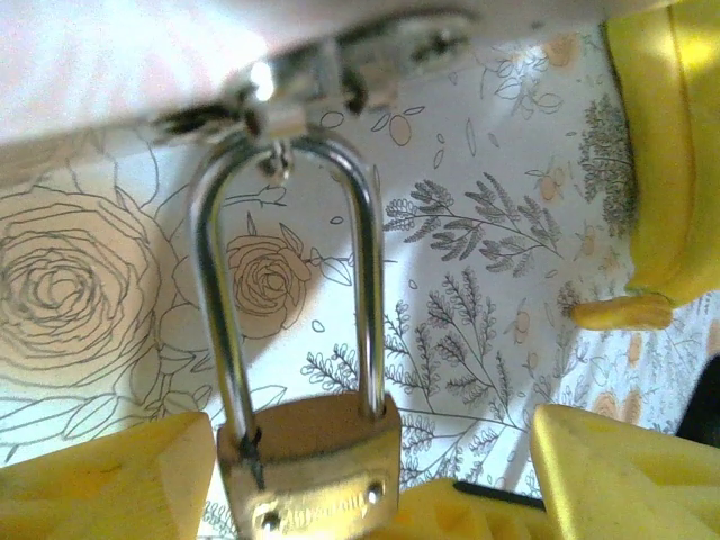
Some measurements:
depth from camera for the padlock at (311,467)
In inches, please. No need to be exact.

Roughly 3 in

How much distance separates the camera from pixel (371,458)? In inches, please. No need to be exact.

Roughly 3 in

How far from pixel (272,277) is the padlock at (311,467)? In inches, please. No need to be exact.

Roughly 2 in

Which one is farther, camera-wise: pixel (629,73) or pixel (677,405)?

Pixel (677,405)

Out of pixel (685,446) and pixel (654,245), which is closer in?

Pixel (685,446)

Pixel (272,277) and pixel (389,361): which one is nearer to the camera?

Pixel (272,277)

